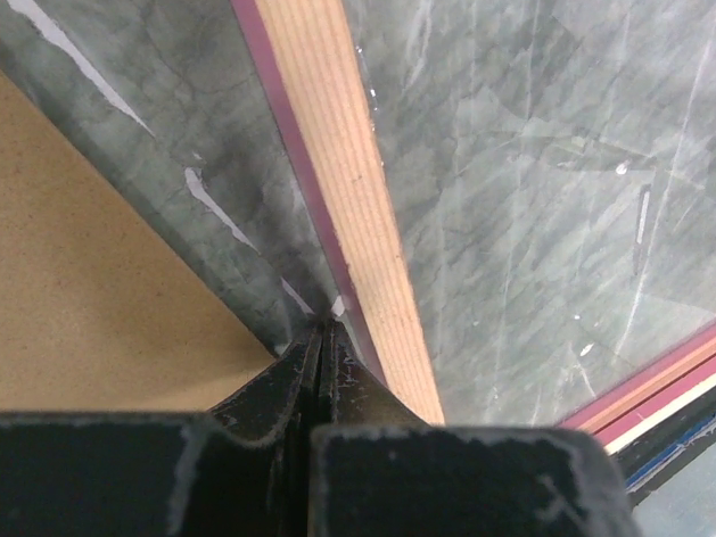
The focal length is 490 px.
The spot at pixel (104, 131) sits 0.098 metres from the camera.
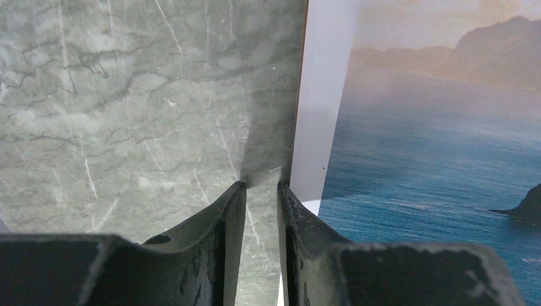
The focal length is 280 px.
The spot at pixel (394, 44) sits 0.102 metres from the camera.
